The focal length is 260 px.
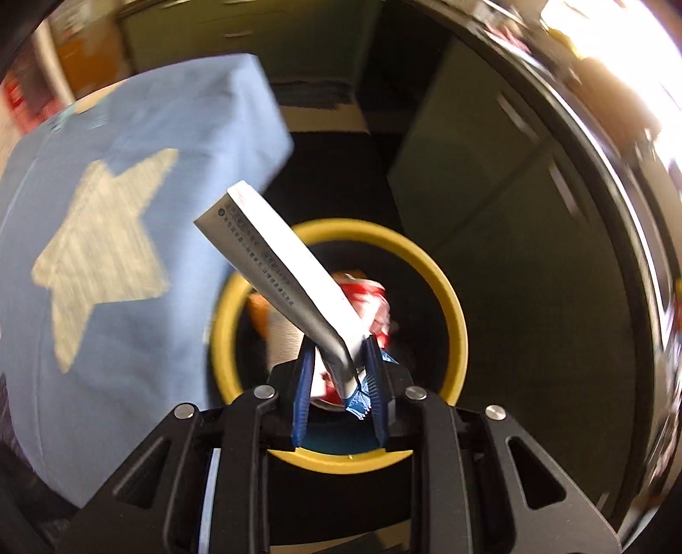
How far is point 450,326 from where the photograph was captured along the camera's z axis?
23.5 centimetres

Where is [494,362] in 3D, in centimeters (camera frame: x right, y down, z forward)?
(36.9, 19.7, 51.9)

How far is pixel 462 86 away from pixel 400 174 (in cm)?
46.9

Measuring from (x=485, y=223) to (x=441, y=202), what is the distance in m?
0.185

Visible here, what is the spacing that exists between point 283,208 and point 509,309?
2.677 ft

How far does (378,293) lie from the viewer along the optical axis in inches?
8.59

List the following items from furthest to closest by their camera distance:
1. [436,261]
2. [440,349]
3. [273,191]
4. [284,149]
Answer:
[273,191] → [436,261] → [284,149] → [440,349]

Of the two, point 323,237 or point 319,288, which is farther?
point 323,237

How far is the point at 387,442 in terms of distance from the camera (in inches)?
2.48

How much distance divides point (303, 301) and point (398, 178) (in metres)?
0.949

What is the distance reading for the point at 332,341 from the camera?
0.101 meters

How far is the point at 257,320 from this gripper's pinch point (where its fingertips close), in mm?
123

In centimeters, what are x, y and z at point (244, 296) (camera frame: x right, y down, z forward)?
(-8.2, 1.5, 22.0)

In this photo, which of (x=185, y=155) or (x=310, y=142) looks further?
(x=310, y=142)

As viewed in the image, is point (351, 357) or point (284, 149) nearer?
point (351, 357)

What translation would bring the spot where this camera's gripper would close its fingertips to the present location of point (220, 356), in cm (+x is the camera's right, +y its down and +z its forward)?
(-9.7, 2.6, 6.4)

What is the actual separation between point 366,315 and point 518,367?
45.3 cm

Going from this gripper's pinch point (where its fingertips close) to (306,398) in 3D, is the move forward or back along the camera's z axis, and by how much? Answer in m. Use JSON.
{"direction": "back", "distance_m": 0.047}

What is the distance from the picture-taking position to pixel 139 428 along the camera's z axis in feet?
0.407

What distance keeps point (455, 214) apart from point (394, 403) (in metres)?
0.651

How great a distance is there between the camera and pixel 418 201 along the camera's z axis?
805 millimetres

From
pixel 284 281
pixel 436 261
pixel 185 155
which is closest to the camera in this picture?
pixel 284 281

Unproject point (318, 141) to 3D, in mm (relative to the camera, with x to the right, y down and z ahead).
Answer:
(-92, -640, 1095)

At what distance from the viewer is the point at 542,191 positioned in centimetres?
33.3

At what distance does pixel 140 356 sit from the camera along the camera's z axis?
0.141 meters

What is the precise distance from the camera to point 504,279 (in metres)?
0.472

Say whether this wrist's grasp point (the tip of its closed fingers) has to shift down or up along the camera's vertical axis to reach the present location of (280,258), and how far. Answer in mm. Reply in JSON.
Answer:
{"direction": "up", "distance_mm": 43}
